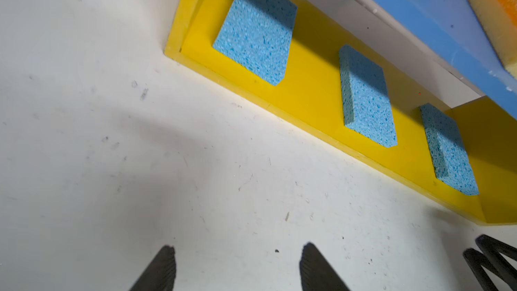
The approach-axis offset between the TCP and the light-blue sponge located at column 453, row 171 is 20 centimeters.
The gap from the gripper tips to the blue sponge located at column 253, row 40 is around 19 centimeters.
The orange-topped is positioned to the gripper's right.
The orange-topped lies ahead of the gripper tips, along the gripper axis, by 14 centimeters.
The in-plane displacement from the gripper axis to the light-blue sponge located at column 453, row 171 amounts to 31 centimeters to the right and 12 centimeters down.
